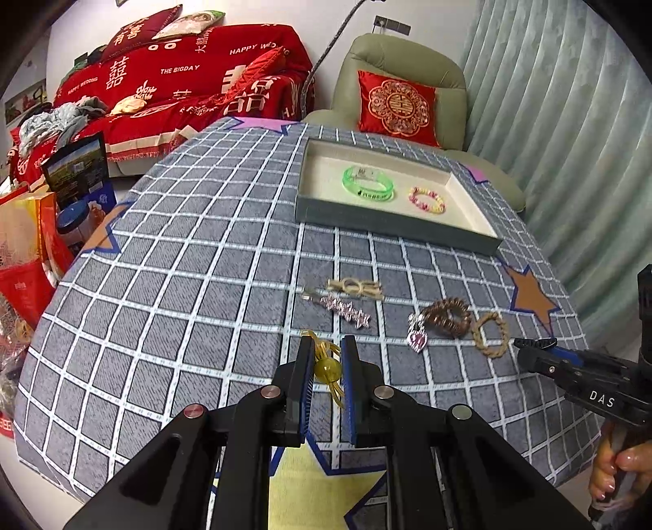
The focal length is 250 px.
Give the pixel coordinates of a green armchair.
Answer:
(411, 60)

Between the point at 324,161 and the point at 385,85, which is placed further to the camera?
the point at 385,85

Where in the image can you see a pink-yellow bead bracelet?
(427, 200)

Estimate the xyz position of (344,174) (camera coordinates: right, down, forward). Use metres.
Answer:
(0.022, -0.153, 0.346)

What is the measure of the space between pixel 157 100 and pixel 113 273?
1710mm

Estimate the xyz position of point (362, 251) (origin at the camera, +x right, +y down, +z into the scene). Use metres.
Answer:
(0.036, -0.030, 0.268)

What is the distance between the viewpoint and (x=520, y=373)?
19.9 centimetres

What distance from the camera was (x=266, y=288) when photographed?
0.706ft

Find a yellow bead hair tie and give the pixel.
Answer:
(326, 367)

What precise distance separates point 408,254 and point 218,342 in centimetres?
22.0

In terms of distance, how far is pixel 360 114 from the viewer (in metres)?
1.02

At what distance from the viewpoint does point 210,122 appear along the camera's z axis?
33.03 inches

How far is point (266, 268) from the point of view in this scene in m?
0.23

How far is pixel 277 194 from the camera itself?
0.31m

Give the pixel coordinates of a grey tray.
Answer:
[391, 226]

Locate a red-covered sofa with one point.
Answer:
[183, 82]

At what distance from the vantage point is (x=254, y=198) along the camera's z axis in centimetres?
29.7

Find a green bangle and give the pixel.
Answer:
(368, 184)

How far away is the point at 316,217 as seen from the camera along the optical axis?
27.4 centimetres

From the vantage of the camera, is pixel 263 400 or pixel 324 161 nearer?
pixel 263 400

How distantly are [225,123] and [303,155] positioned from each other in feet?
1.11

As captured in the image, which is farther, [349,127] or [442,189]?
[349,127]

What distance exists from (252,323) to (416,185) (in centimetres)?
37.1
